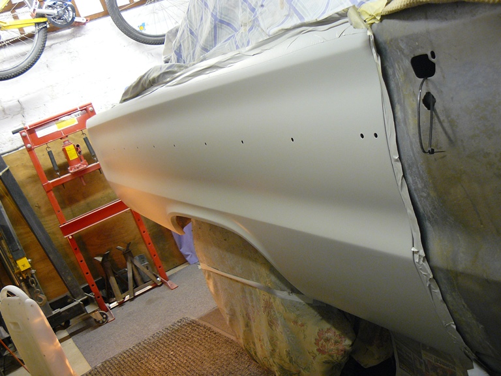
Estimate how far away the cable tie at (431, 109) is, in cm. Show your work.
Edge pixels: (422, 78), (433, 154)
Physical span ≈ 11.0 cm
Span in pixels = √((433 - 422)² + (154 - 78)²) = 77 px
Focal length ≈ 520 px
Distance from the camera = focal length · physical span / span in pixels = 520 · 11.0 / 77 = 74.3 cm
